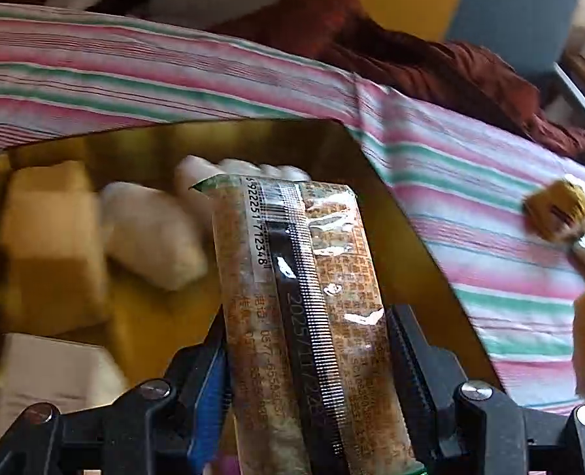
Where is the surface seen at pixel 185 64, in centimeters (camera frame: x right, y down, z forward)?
(-12.4, -19.3, 41.4)

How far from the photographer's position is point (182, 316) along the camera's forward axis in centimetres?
24.5

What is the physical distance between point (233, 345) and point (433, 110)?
0.480 metres

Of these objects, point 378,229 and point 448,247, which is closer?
point 378,229

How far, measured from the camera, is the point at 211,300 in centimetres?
25.7

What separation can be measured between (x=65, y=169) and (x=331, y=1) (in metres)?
0.501

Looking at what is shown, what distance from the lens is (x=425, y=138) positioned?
433 millimetres

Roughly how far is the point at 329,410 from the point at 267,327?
0.027 m

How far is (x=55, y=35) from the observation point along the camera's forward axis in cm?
40.8

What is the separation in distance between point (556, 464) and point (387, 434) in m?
0.045

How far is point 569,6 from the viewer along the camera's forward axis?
0.788 m

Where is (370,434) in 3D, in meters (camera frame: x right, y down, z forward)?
(0.020, 0.051, 0.094)

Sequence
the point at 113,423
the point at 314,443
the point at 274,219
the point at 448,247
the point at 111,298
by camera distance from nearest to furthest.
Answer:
1. the point at 113,423
2. the point at 314,443
3. the point at 274,219
4. the point at 111,298
5. the point at 448,247

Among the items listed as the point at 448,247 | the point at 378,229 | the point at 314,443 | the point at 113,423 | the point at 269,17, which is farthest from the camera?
the point at 269,17

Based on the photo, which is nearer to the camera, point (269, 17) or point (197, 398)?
point (197, 398)

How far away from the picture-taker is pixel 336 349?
103mm

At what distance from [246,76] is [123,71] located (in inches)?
5.48

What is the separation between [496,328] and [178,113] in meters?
0.343

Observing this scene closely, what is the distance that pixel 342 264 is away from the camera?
0.376 ft

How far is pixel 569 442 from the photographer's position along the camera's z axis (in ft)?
0.199

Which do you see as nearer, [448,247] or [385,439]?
[385,439]

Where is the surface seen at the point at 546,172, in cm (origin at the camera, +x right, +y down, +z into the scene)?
(35.7, -8.6, 48.2)

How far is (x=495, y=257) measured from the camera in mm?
345
